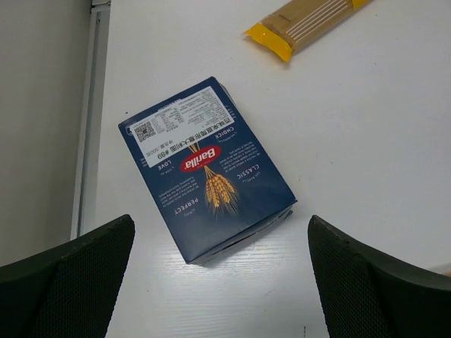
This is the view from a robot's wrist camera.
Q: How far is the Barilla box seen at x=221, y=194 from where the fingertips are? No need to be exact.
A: around 7 inches
